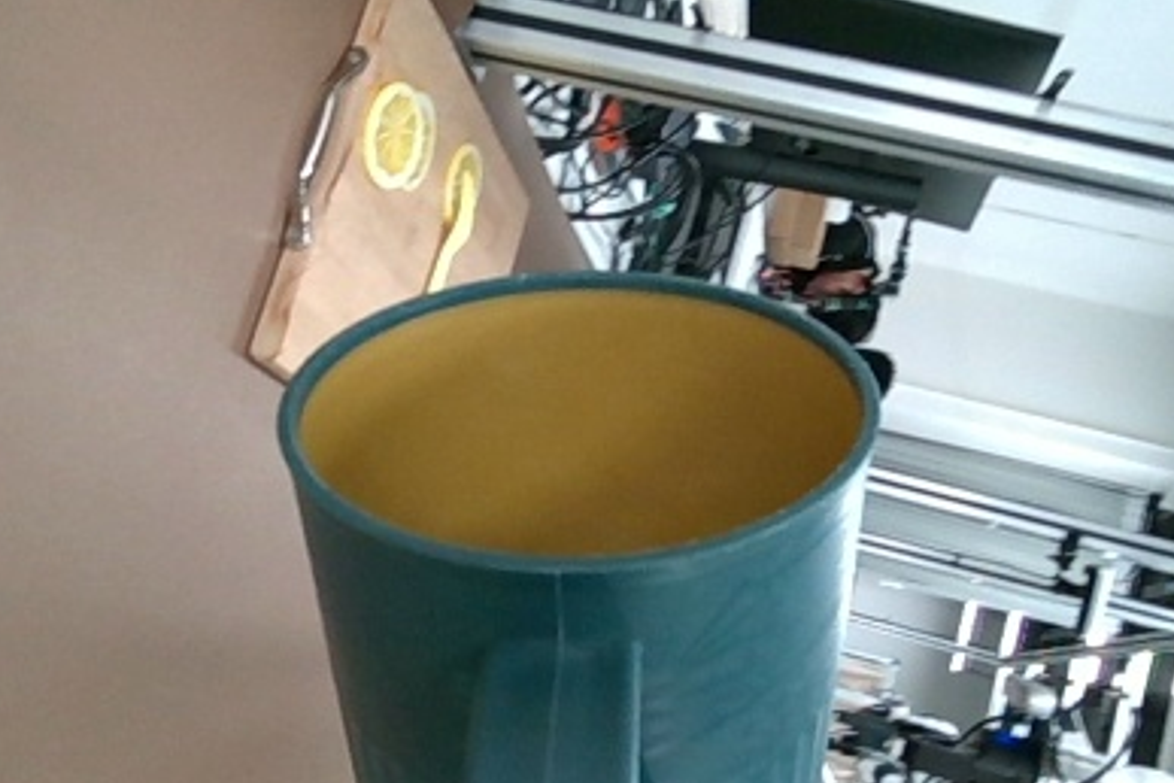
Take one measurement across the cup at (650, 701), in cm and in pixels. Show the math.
Real span ~ 6.6 cm
Edges: (352, 768), (835, 660)
Span in the image = sqrt((835 - 352)**2 + (768 - 660)**2) = 495 px
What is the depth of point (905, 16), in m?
1.174
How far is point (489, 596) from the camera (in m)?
0.126
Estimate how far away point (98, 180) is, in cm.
46.8
